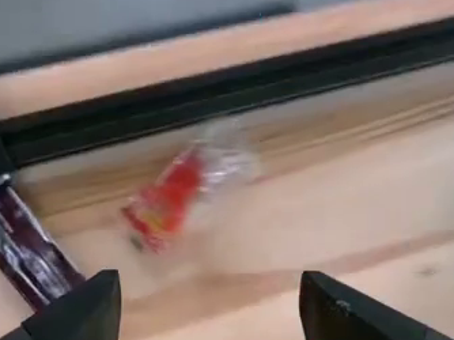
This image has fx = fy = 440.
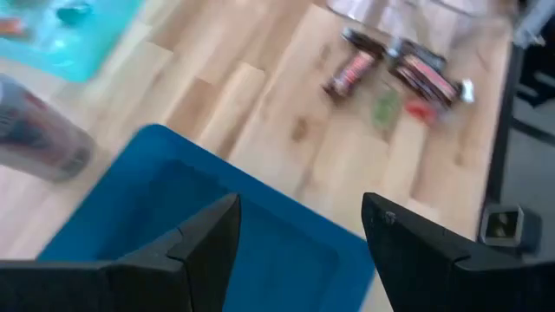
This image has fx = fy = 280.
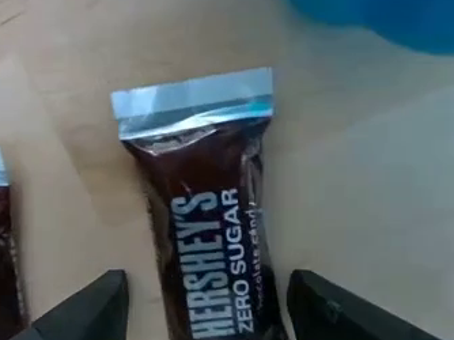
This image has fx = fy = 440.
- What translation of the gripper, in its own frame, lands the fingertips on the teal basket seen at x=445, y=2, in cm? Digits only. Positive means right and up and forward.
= 4.3, 6.6, -0.1
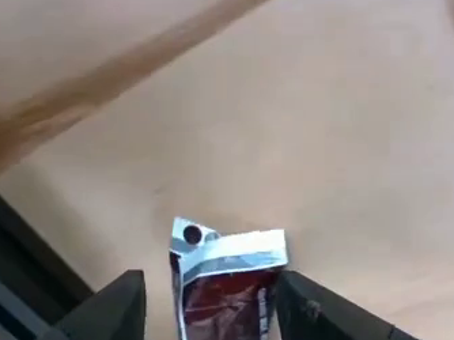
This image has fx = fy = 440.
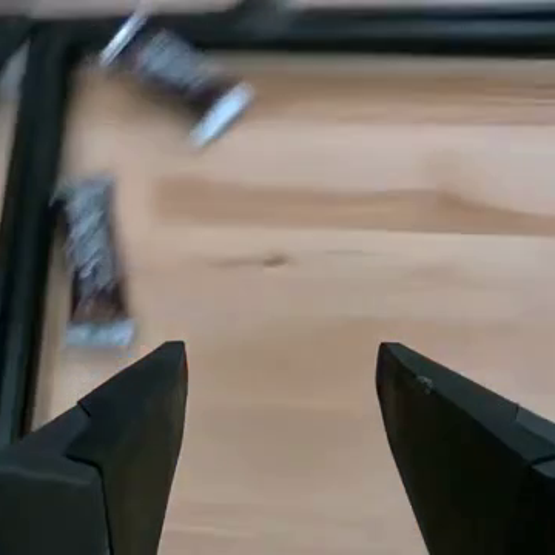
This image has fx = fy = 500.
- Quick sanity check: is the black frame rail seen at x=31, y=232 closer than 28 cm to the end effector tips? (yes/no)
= yes
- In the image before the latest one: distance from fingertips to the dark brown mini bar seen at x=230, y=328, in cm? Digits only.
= 1.5
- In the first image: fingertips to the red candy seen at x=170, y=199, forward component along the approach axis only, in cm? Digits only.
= 11.0
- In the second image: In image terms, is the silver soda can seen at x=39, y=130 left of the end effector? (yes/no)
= yes
